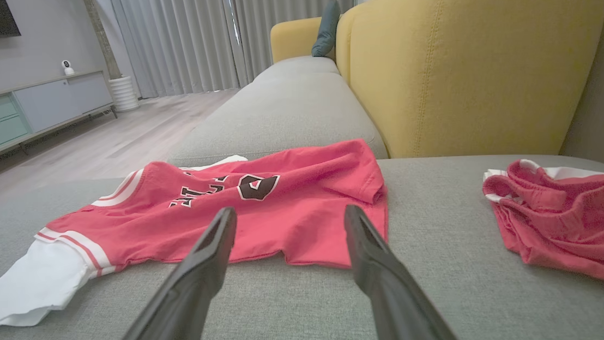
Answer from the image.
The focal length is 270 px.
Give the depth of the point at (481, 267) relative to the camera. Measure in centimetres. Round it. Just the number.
22

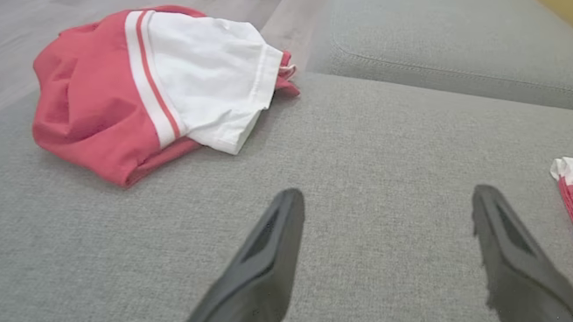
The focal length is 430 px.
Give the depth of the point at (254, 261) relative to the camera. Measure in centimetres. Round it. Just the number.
8

